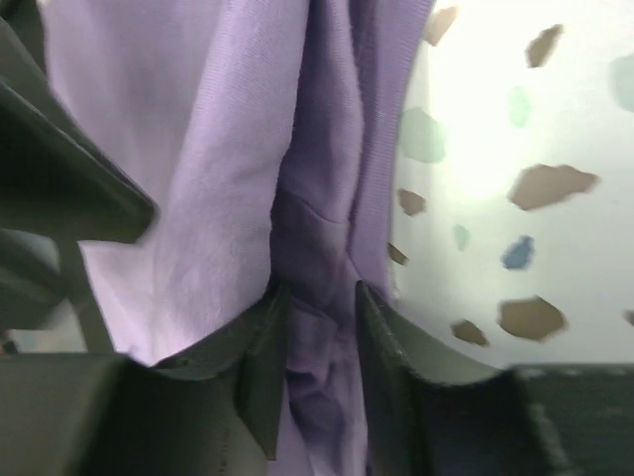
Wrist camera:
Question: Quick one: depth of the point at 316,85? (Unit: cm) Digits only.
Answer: 12.6

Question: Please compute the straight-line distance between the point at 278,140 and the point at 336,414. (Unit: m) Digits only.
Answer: 0.114

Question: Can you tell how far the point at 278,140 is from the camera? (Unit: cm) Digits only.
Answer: 12.2

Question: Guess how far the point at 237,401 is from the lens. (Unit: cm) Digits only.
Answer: 6.9

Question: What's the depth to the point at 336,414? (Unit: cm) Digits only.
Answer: 16.5

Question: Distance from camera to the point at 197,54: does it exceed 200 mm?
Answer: No

